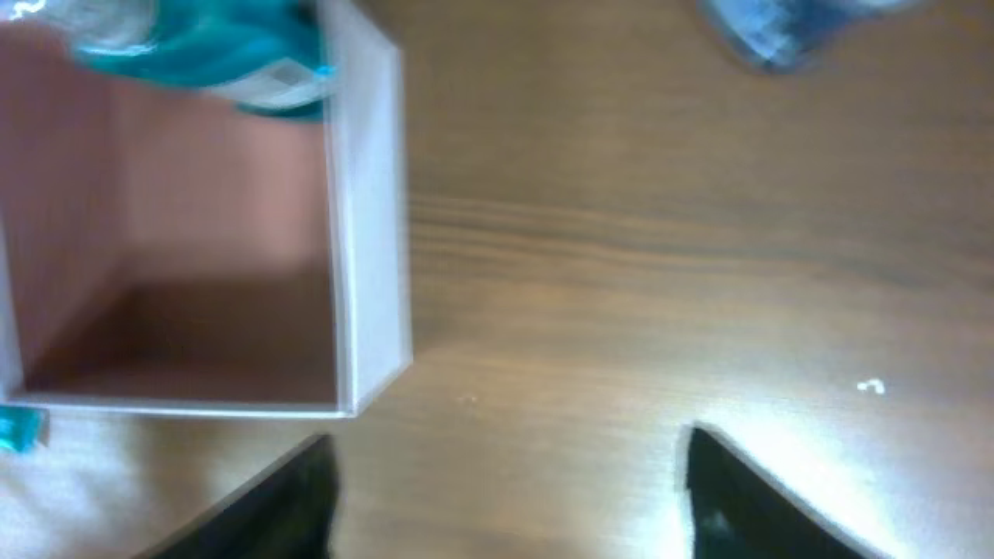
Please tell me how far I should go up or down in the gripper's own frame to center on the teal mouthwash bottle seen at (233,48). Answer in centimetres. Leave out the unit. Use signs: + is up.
7.2
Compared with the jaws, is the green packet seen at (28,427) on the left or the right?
left
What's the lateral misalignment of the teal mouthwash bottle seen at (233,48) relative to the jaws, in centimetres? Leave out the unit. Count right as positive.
-9.6
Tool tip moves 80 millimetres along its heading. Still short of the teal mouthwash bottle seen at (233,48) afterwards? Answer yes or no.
Yes.
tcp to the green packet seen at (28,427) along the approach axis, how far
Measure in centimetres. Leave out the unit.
20.8
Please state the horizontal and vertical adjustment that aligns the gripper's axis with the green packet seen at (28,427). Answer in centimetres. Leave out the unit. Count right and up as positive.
[-33.5, -17.5]
